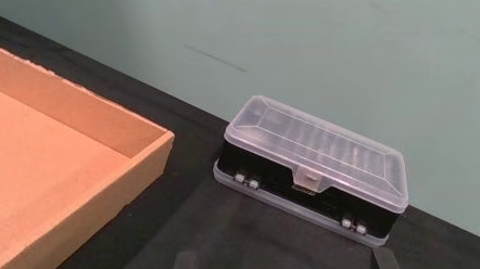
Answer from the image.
I want to know how far the box at <331, 177> is from the camera. Roughly is fine. Approx. 34cm.
length the box at <331, 177> please
Roughly is fine. Approx. 15cm.
